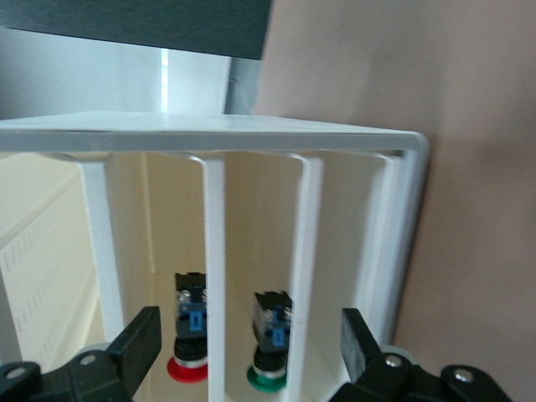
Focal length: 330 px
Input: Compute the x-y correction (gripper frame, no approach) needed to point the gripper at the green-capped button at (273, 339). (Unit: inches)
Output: 0.5 in right and 2.5 in down
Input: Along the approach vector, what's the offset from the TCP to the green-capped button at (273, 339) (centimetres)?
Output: 10.9 cm
